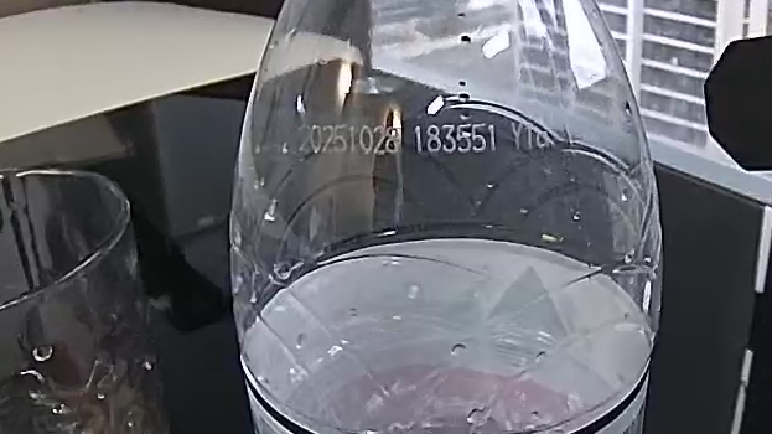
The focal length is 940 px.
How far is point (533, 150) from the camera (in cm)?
9.5
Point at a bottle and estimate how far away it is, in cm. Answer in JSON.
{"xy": [443, 192], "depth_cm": 9.4}
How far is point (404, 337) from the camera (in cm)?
9.7
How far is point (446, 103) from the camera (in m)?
0.093
